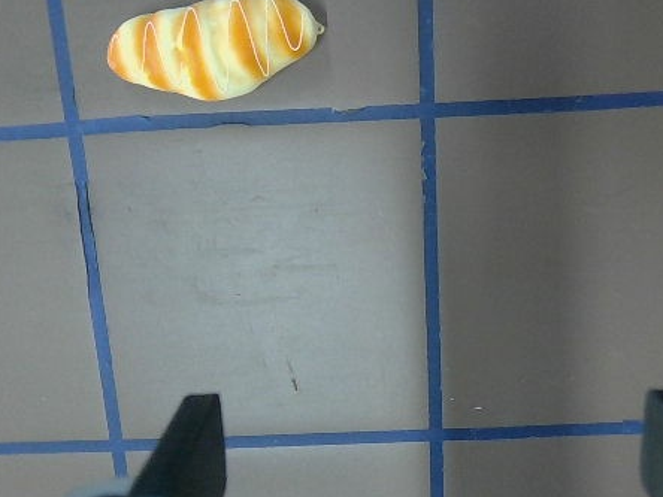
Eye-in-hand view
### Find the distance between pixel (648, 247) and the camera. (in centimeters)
Approximately 46.8 centimetres

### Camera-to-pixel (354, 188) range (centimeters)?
Approximately 47.8 centimetres

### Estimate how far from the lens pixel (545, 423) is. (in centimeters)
Approximately 50.8 centimetres

